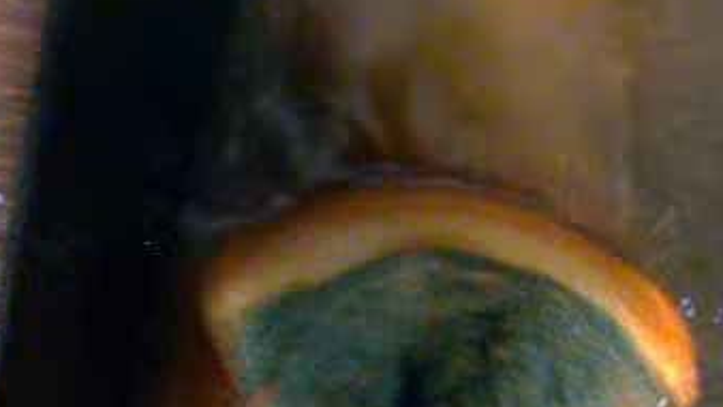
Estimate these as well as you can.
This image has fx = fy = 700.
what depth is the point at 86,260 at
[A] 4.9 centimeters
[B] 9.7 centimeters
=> [B] 9.7 centimeters
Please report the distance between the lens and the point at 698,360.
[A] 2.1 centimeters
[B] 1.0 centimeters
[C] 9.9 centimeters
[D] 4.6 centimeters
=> [C] 9.9 centimeters
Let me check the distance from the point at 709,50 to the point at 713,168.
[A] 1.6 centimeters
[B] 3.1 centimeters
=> [A] 1.6 centimeters
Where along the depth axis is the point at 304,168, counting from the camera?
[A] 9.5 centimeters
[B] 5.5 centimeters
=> [A] 9.5 centimeters
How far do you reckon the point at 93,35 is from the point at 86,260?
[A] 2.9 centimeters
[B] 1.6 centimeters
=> [A] 2.9 centimeters
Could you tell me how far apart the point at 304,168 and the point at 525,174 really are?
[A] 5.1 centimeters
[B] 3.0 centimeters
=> [B] 3.0 centimeters
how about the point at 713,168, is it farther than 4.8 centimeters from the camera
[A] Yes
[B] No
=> [A] Yes
